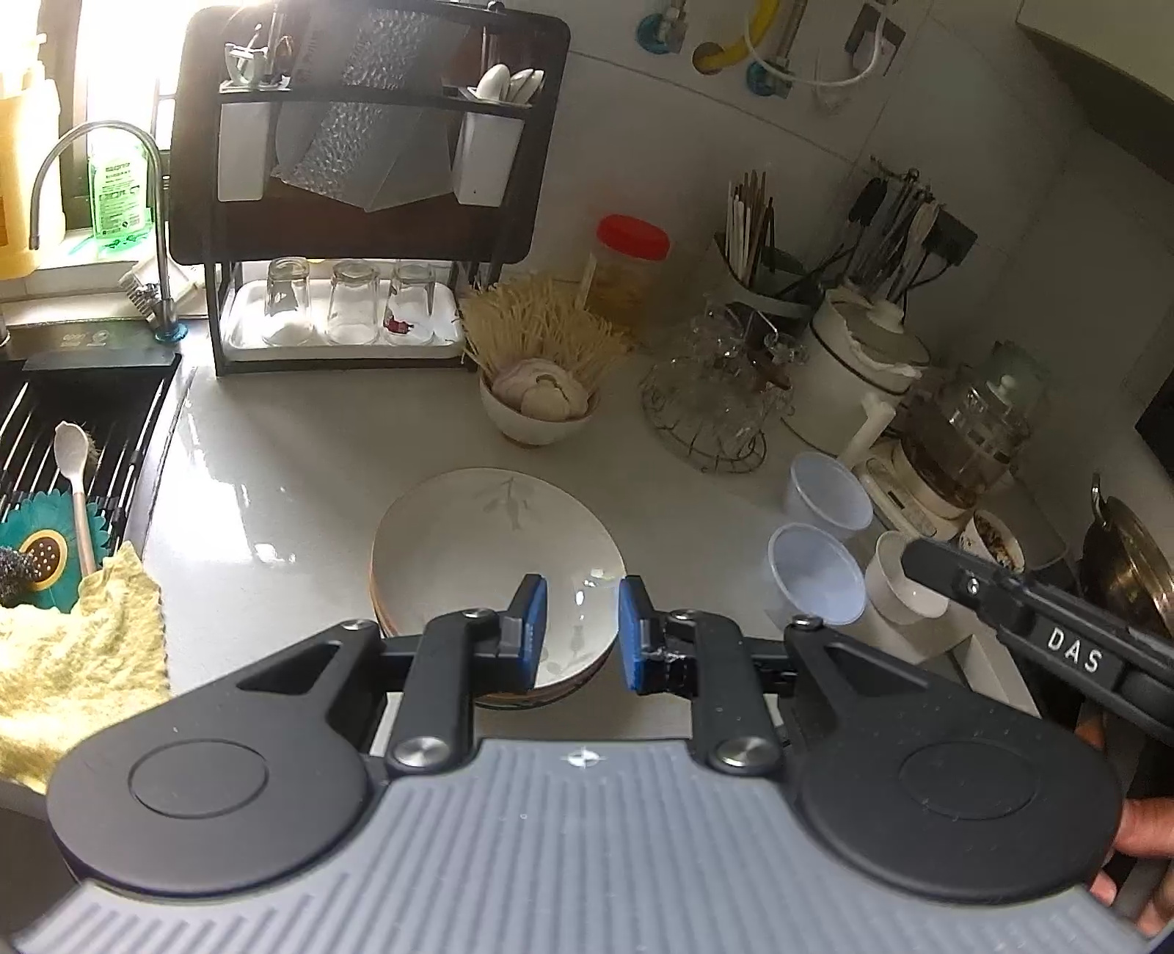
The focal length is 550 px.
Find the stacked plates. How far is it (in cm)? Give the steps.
Pixel: (485, 544)
Edges: (388, 508), (611, 646)
Apparent size = √((611 - 388)² + (646 - 508)²) = 262 px
Physical size ≈ 19.1 cm
Distance from the camera = focal length × physical size / apparent size = 550 × 19.1 / 262 = 40.1 cm
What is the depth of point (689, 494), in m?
0.581
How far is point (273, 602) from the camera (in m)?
0.350
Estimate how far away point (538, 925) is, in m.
0.035
